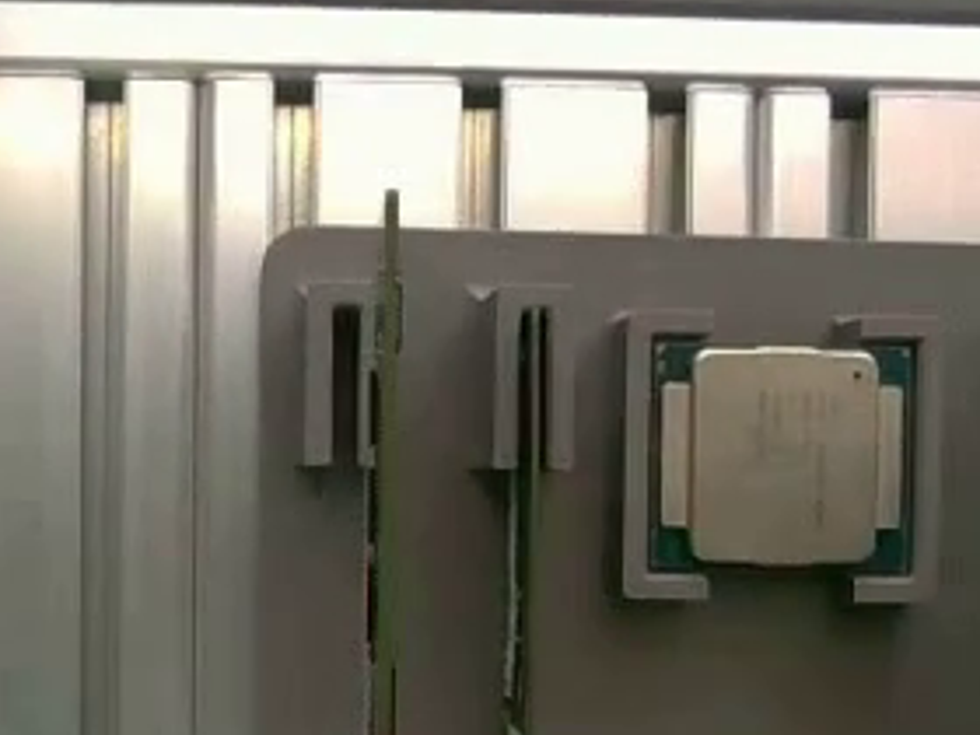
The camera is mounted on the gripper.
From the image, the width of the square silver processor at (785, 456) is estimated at 3.8cm.
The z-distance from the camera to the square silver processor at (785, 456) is 27.4cm.
